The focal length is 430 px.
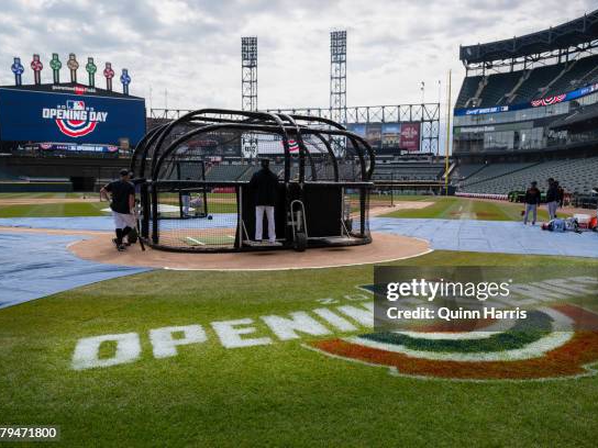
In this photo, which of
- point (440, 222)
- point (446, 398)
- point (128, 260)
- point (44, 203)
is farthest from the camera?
point (44, 203)

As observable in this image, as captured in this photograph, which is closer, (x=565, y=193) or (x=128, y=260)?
(x=128, y=260)

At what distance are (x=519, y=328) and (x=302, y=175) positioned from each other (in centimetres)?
680

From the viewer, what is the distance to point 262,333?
491 cm

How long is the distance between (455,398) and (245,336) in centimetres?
233

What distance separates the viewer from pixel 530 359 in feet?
13.6

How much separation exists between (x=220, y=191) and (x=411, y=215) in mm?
15188

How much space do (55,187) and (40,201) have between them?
2520 cm

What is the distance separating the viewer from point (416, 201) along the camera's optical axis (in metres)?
42.4

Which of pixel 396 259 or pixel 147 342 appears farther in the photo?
pixel 396 259

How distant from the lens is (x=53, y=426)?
309cm

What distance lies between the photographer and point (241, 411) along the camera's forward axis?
324cm

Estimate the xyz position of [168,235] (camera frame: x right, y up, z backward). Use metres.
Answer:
(-4.31, -0.38, -14.40)

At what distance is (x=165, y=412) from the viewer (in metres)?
3.22

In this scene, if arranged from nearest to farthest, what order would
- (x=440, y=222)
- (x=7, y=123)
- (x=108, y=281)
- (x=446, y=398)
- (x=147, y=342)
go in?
(x=446, y=398), (x=147, y=342), (x=108, y=281), (x=440, y=222), (x=7, y=123)

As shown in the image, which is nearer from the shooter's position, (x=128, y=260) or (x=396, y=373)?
(x=396, y=373)

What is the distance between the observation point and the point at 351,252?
11000 millimetres

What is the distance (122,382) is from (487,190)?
62458mm

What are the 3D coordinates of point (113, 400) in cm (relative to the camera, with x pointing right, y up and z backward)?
(-145, -138, -341)

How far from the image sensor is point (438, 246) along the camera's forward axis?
1214 centimetres

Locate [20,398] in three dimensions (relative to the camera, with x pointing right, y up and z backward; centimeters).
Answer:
(-219, -137, -346)

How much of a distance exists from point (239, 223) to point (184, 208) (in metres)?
12.6

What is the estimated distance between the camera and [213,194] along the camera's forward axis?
3894 centimetres
